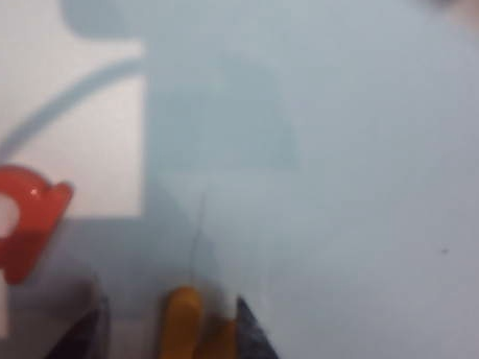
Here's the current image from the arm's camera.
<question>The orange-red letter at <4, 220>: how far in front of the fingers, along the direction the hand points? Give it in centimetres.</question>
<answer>Something like 1.6cm.</answer>
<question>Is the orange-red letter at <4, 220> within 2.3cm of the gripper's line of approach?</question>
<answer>No</answer>
